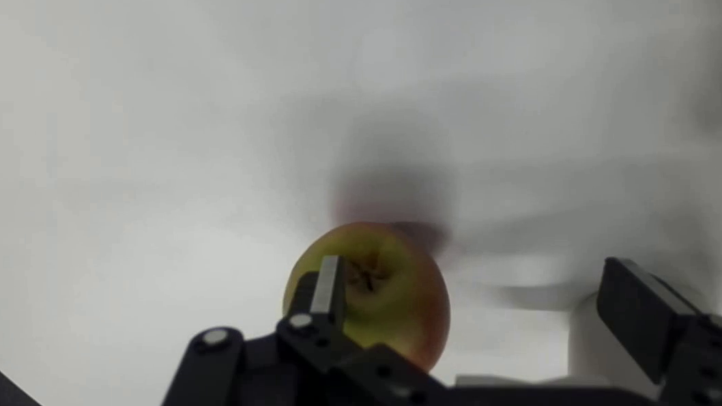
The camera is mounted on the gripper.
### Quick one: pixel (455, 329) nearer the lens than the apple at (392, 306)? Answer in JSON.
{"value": false}

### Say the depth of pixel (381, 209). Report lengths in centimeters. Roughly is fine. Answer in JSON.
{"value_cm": 20}

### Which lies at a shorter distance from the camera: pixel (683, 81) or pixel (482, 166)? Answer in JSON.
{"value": "pixel (683, 81)"}

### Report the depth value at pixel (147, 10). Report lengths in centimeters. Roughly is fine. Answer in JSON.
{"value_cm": 17}

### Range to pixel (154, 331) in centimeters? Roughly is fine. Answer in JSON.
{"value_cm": 31}

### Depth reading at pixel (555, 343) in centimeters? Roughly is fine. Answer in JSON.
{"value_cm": 24}

